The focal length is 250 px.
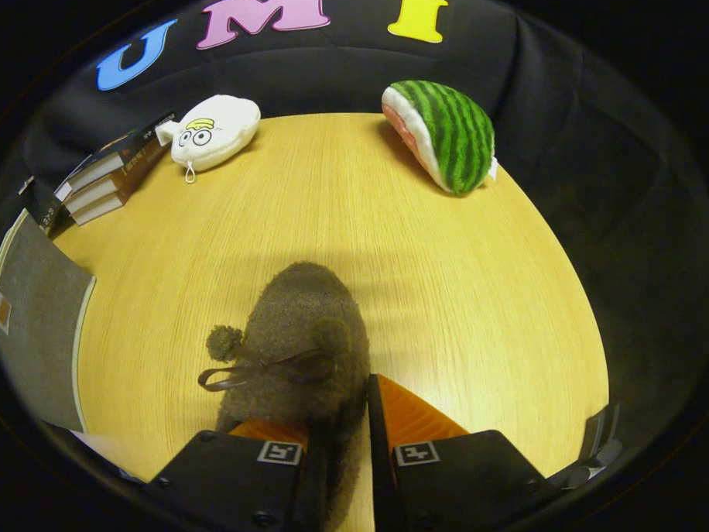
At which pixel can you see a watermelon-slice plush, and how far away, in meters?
(446, 131), 0.252 meters

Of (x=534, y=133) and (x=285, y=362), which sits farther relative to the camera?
(x=534, y=133)

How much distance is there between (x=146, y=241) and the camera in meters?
0.256

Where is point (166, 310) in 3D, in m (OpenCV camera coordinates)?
(-0.190, 0.048, 0.201)

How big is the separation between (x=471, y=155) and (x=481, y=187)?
8.3 centimetres

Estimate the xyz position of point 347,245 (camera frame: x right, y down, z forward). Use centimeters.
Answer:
(-0.7, -2.3, 25.2)

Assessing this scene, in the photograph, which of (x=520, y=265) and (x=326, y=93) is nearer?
(x=520, y=265)

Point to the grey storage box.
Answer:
[36,321]

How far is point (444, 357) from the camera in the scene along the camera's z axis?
18.0cm

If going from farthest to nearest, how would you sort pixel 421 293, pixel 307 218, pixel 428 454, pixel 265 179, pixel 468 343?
1. pixel 265 179
2. pixel 307 218
3. pixel 421 293
4. pixel 468 343
5. pixel 428 454

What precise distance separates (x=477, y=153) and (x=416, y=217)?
0.125m

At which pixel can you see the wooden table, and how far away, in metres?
[458,298], 0.214 metres

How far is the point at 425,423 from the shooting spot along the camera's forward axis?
83 mm

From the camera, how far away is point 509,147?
66.2 cm

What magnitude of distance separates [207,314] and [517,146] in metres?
0.945

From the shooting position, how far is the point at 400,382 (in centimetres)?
16.9

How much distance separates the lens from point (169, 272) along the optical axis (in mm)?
228

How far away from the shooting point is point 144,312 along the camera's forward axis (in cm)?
19.7

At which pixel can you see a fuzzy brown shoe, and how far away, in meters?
(308, 328), 0.135 meters

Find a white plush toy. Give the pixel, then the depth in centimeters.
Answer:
(215, 131), 29.9 centimeters

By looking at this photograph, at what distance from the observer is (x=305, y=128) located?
0.448 metres

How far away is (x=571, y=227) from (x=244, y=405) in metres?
0.809
